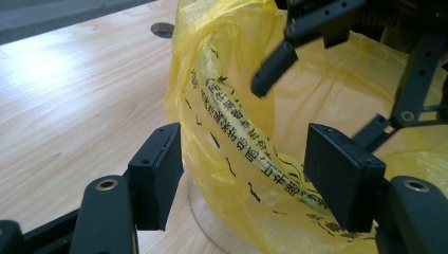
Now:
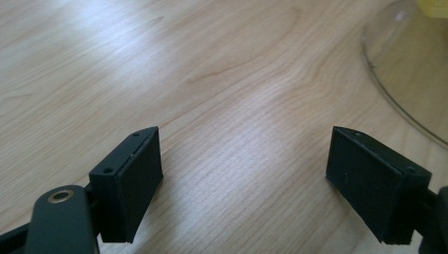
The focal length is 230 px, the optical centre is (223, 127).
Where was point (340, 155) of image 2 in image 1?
on the gripper
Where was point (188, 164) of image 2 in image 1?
out of view
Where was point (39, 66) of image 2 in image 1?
out of view
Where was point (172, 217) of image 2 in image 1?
out of view
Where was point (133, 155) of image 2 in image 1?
on the gripper
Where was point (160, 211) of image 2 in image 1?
out of view
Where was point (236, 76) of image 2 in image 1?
hidden
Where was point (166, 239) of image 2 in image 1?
out of view
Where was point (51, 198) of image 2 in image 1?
on the gripper
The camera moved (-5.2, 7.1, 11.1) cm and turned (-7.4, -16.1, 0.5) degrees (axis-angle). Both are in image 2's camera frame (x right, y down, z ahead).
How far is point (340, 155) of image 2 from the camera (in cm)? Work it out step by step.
In image 1: it moves with the camera, so can't triangulate
Depth ~ 8.3 cm
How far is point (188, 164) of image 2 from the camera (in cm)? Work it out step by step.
In image 1: out of view, so can't triangulate
Depth ~ 10.6 cm
